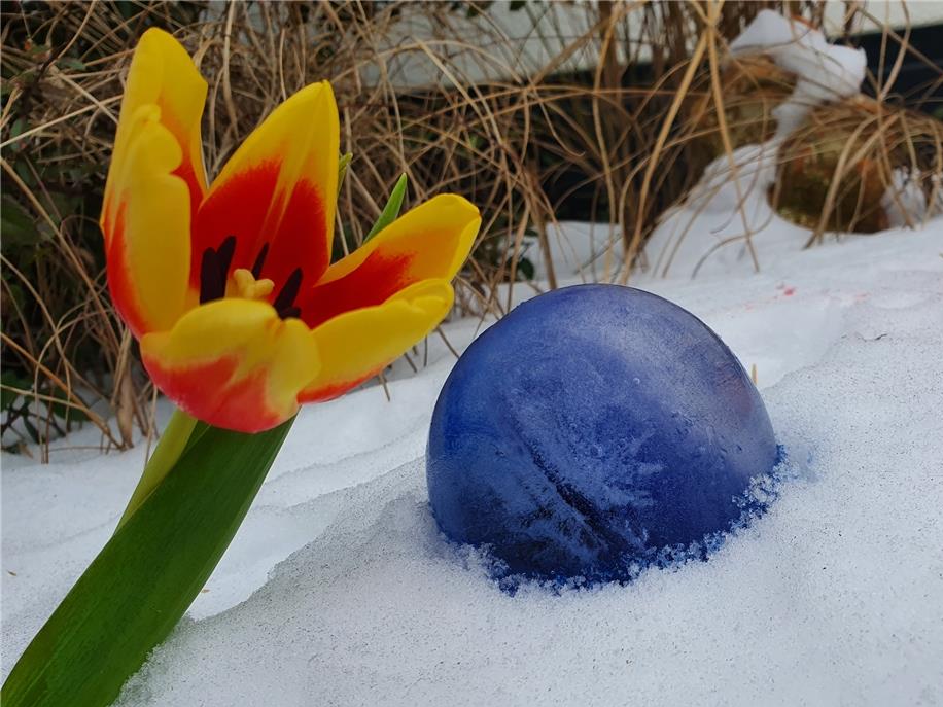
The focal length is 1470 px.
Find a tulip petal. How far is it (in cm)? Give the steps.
Pixel: (155, 184)
Endpoints: (140, 334), (164, 33)
Size in pixels = √((164 - 140)² + (334 - 33)²) = 302 px
Real size ≈ 6.2 cm
Distance from the camera = focal length · real size / size in pixels = 1470 · 6.2 / 302 = 30.2 cm
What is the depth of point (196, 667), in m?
0.37
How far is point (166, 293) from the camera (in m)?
0.30
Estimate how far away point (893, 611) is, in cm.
35.1
